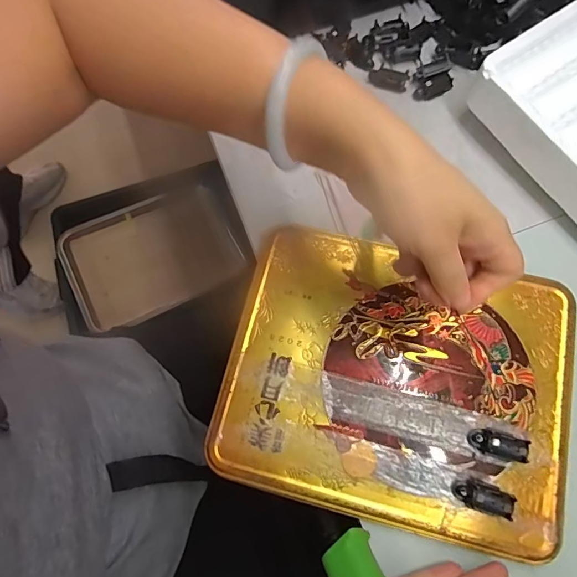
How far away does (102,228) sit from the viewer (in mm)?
936

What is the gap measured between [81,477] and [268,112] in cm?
24.9

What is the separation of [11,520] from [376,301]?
0.854 feet

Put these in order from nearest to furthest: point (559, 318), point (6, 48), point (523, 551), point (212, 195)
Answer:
point (6, 48), point (523, 551), point (559, 318), point (212, 195)

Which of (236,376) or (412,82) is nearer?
(236,376)

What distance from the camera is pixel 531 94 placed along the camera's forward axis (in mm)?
332

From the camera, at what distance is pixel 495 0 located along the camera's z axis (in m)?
0.392

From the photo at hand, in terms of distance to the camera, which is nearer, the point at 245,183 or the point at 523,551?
the point at 523,551

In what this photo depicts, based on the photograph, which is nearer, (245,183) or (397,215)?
(397,215)

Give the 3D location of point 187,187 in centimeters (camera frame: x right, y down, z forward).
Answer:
(-23.2, -23.1, 96.6)

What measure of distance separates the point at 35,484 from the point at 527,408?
0.316m

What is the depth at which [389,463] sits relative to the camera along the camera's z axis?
0.933ft

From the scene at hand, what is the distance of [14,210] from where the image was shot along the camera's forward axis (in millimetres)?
1222

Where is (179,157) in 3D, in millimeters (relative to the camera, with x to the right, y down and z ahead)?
(-359, -432, 1390)

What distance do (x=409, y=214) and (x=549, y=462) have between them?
0.206 meters

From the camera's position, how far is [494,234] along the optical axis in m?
0.212

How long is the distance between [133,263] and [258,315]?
705 mm

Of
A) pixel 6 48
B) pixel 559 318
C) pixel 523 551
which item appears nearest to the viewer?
pixel 6 48

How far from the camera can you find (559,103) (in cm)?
33.1

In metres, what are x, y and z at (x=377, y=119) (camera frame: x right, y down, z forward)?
(0.041, -0.079, 0.196)

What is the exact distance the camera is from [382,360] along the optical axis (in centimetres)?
30.3

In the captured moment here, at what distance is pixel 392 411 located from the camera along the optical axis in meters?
0.293

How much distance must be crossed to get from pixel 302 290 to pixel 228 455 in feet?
0.424
